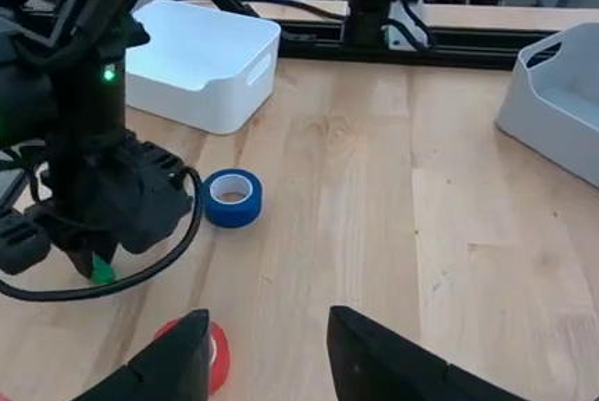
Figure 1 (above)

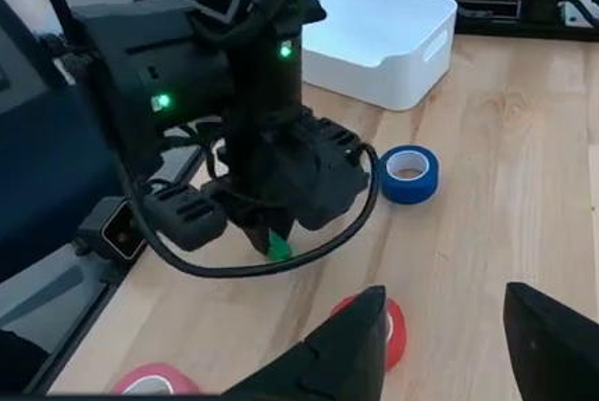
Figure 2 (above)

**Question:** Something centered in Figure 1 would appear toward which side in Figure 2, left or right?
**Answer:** Right.

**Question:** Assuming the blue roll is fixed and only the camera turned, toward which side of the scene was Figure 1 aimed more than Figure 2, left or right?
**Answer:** Right.

